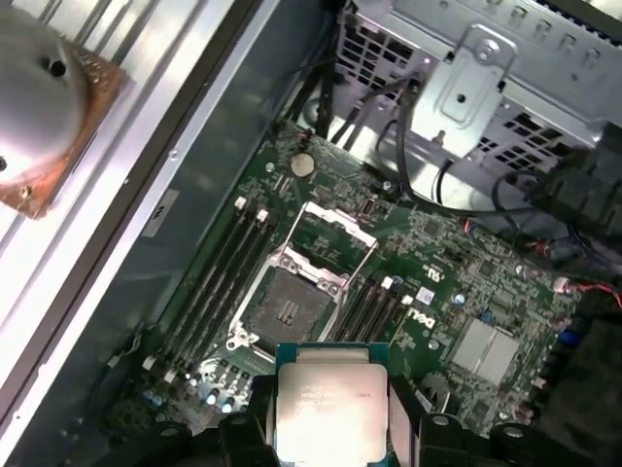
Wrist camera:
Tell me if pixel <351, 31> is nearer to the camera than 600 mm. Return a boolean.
true
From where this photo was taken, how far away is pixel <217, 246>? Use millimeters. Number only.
326
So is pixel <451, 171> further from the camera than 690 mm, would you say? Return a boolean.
false
